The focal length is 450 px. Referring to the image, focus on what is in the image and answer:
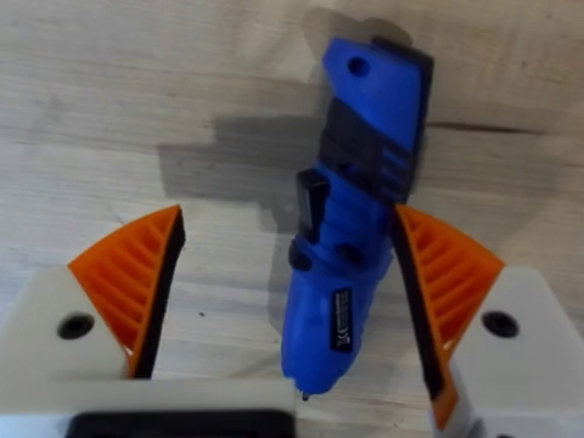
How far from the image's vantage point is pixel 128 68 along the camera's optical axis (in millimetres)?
202

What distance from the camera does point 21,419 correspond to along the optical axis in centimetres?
9.6

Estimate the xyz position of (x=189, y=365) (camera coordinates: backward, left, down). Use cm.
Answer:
(-33.3, 7.7, 11.0)

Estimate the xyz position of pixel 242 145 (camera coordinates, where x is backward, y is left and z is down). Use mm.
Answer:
(-223, 25, -37)

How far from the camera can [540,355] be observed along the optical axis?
11.3cm

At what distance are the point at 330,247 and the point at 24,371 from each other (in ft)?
0.369

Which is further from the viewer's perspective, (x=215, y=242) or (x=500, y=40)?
(x=215, y=242)

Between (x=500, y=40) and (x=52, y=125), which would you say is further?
(x=52, y=125)

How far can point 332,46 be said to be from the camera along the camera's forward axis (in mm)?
174

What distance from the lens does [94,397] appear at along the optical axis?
0.096 m

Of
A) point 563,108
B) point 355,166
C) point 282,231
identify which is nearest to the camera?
point 355,166

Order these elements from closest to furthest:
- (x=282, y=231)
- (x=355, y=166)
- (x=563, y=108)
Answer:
(x=355, y=166)
(x=563, y=108)
(x=282, y=231)

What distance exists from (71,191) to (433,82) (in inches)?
7.75

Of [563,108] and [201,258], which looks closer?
[563,108]

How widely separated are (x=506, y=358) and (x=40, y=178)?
0.778 feet

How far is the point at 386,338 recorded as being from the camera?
0.304 meters

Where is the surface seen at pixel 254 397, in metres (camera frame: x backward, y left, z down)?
(-0.094, 0.008, 0.038)

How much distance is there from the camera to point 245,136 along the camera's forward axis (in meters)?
0.220

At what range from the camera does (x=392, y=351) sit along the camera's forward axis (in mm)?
311

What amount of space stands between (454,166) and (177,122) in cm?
13.9

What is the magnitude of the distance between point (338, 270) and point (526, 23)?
127mm

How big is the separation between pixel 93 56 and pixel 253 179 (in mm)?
95

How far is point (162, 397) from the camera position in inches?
3.72
